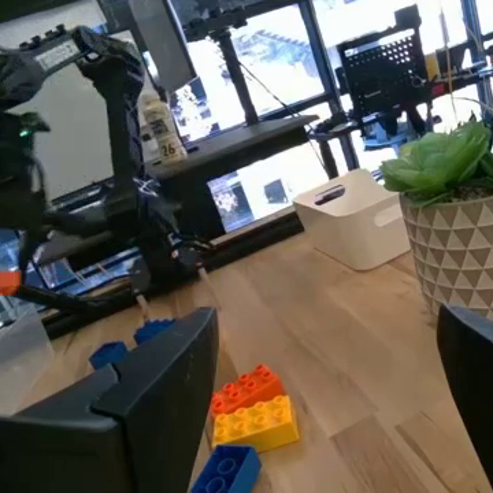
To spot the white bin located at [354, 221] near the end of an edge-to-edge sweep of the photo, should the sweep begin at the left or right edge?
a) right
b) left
b) left
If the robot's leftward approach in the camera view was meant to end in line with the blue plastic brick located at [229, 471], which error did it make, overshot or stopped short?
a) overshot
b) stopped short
b) stopped short
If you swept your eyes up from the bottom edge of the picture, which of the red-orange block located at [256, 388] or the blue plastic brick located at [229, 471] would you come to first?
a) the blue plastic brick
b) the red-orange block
a) the blue plastic brick
